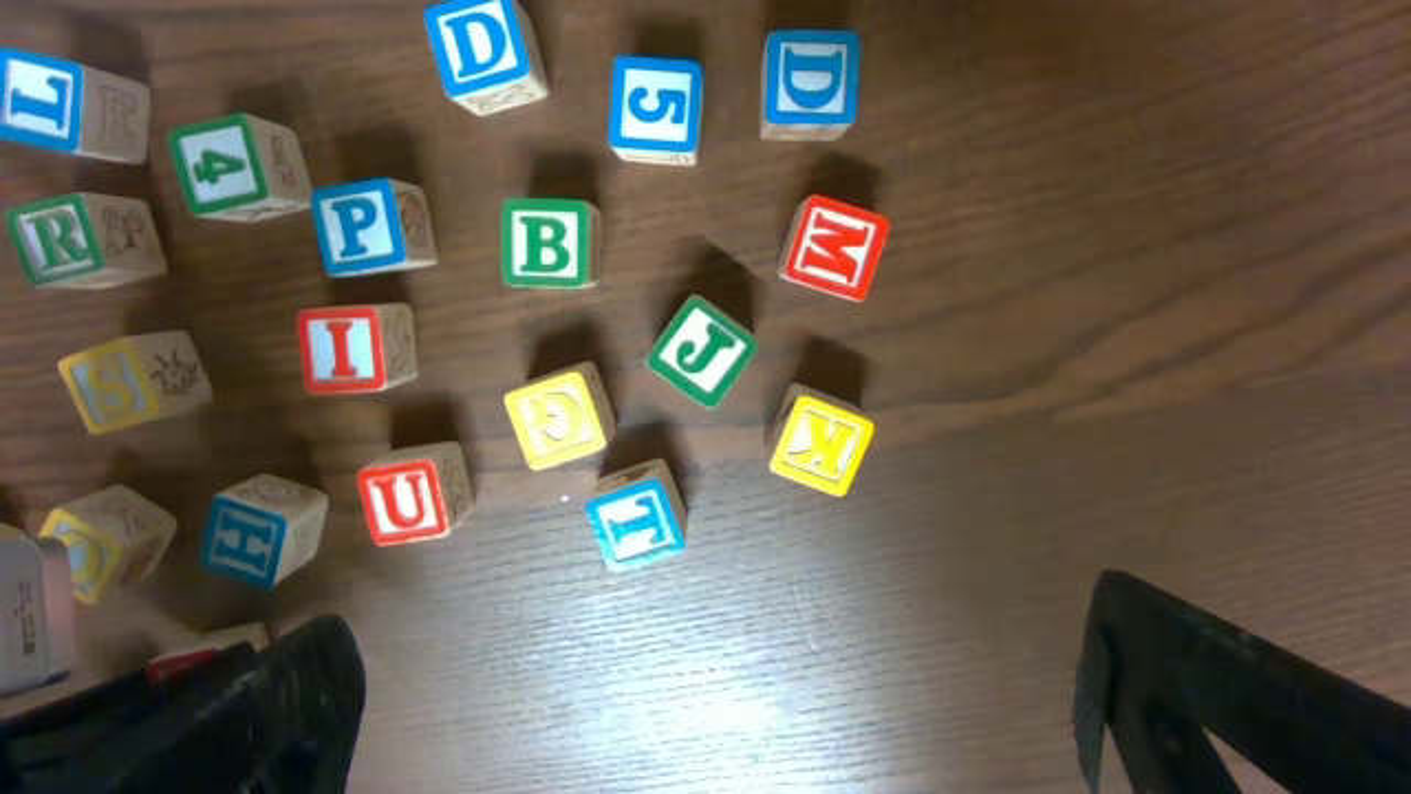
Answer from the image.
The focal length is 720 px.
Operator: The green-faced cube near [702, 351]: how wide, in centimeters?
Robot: About 3.0 centimeters, judging by the image.
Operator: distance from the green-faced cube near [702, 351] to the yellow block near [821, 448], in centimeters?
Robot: Roughly 5.5 centimeters in a straight line.
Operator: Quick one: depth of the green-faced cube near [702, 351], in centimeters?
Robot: It's 25.5 centimeters away.
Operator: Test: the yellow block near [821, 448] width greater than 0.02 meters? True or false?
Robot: true
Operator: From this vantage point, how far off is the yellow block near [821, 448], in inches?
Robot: Roughly 10.2 inches.
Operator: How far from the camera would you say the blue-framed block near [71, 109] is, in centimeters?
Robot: Its depth is about 24.6 centimeters.
